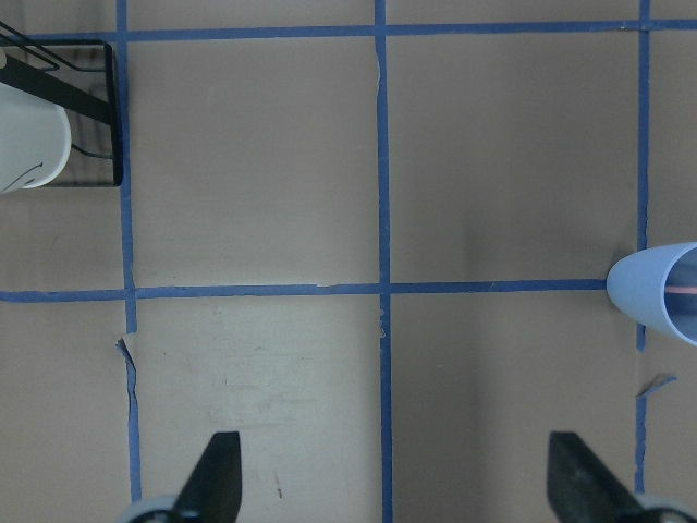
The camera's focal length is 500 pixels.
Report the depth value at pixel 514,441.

It's about 48 cm away.

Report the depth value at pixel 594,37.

It's about 46 cm away.

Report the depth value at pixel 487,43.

It's about 47 cm away.

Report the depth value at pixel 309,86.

It's about 47 cm away.

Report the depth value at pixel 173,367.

It's about 48 cm away.

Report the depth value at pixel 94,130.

It's about 46 cm away.

